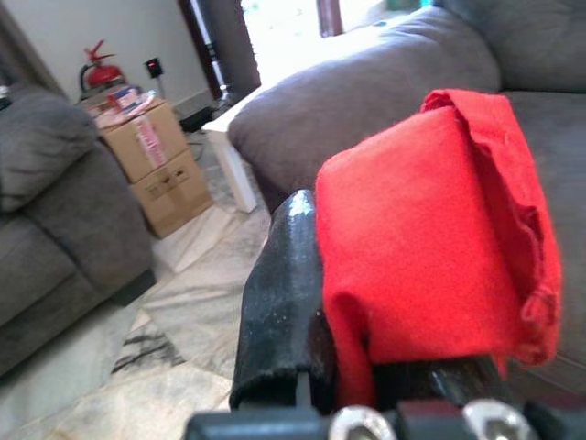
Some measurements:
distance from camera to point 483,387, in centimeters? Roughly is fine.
Roughly 7 cm.
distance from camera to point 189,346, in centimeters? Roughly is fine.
Roughly 92 cm.
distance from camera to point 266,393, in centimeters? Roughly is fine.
Roughly 7 cm.
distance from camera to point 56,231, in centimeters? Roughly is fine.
Roughly 85 cm.
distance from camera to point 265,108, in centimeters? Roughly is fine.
Roughly 58 cm.
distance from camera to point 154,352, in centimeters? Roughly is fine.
Roughly 93 cm.
